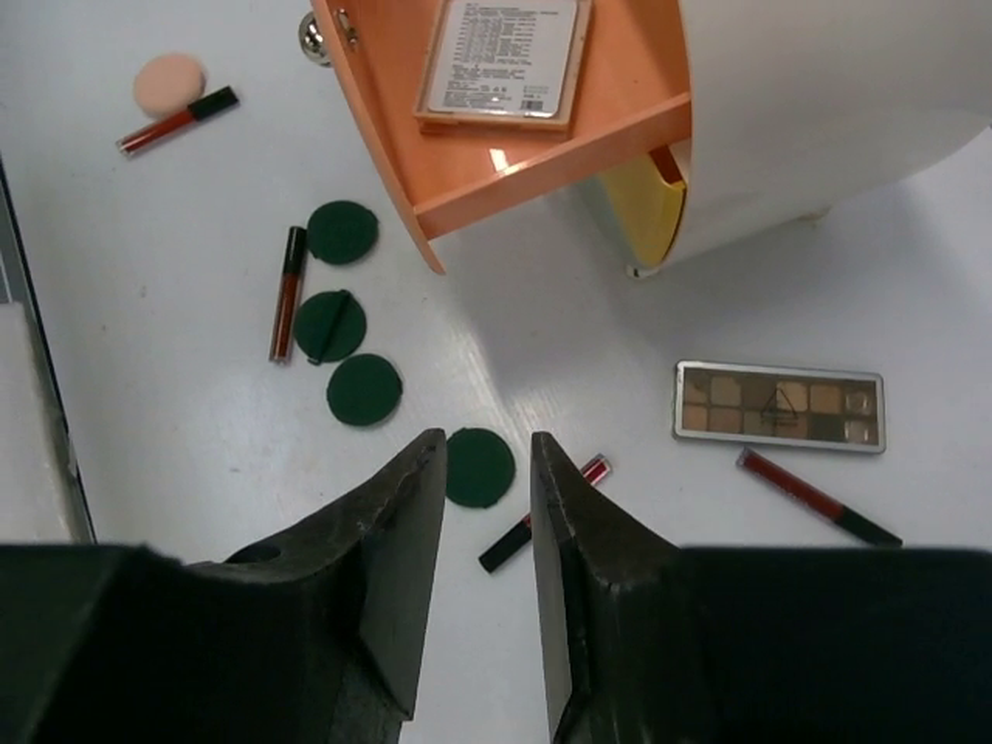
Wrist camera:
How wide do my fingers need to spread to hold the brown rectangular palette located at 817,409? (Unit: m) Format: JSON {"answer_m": 0.05}
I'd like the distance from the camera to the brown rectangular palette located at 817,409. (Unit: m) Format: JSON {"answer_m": 0.39}
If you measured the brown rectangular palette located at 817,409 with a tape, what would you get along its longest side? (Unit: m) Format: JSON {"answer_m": 0.13}
